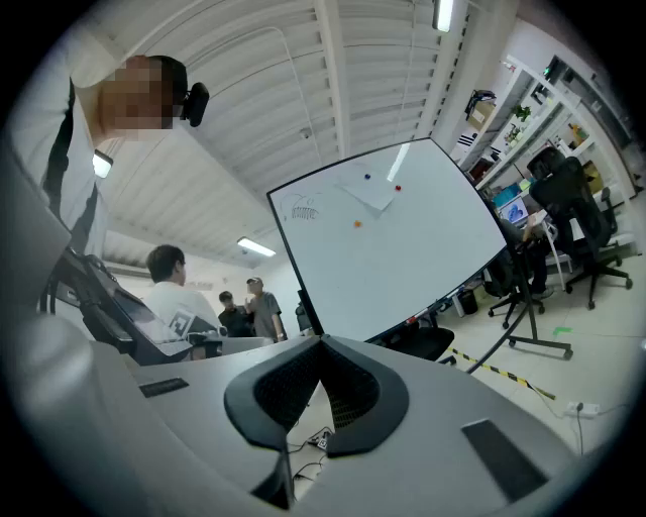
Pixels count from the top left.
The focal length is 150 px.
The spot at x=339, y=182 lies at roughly 83.9 cm from the camera.
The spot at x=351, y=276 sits 71.9 cm from the camera.
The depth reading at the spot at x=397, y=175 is 82.4 cm.
